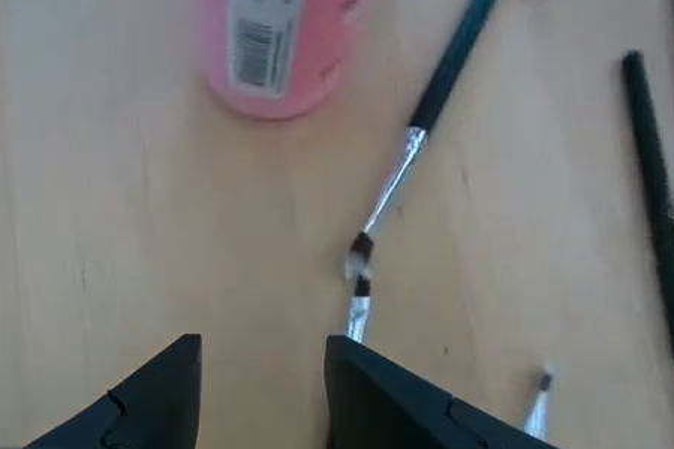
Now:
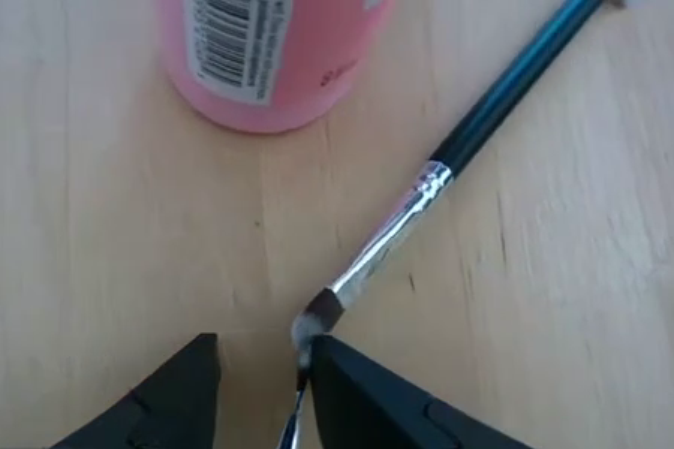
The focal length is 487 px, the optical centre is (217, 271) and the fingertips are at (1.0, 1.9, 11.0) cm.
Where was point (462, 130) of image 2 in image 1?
[427, 99]
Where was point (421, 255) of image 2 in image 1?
[411, 192]
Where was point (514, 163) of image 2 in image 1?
[466, 118]
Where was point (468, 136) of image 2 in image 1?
[432, 102]
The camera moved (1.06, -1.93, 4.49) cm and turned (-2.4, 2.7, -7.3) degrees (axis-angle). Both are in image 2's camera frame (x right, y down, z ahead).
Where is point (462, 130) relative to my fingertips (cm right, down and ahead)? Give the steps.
Same point in image 1: (427, 99)
Lens distortion: small
Corrected for the turn = (427, 99) rotated by (2.4, -2.7, 7.3) degrees = (424, 106)
Shift in x = 424 − 462 = -38 px
Pixels from centre = 424 − 217 = 207 px
Depth = (focal length × move right − pixels from centre × move ahead) / shift = (487 × 1.06 − 207 × 4.49) / (-38) = (516.22 − 929.43) / (-38) = -413.21 / (-38) = 10.9 cm
Right of the camera = (x − centre x) × depth / focal length = (462 − 217) × 10.9 / 487 = 5.5 cm
Down from the camera = (y − centre y) × depth / focal length = (130 − 271) × 10.9 / 487 = -3.2 cm
From the fingertips = (right, down, depth) − fingertips = (5.5, -3.2, 10.9) − (1.0, 1.9, 11.0) = (4.5, -5.1, -0.1) cm
Would closing now pinch that exact spot? no
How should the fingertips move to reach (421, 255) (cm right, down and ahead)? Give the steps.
Same point in image 1: (411, 192)
Lens distortion: small
Corrected for the turn = (411, 192) rotated by (2.4, -2.7, 7.3) degrees = (396, 196)
Shift in y = 196 − 255 = -59 px
Pixels from centre = 196 − 271 = -75 px
Depth = (focal length × move down − pixels from centre × move ahead) / shift = (487 × (-1.93) − (-75) × 4.49) / (-59) = (-939.91 − (-336.75)) / (-59) = -603.16 / (-59) = 10.2 cm
Right of the camera = (x − centre x) × depth / focal length = (421 − 217) × 10.2 / 487 = 4.3 cm
Down from the camera = (y − centre y) × depth / focal length = (255 − 271) × 10.2 / 487 = -0.3 cm
From the fingertips = (right, down, depth) − fingertips = (4.3, -0.3, 10.2) − (1.0, 1.9, 11.0) = (3.3, -2.2, -0.8) cm
Would closing now pinch that exact spot? no
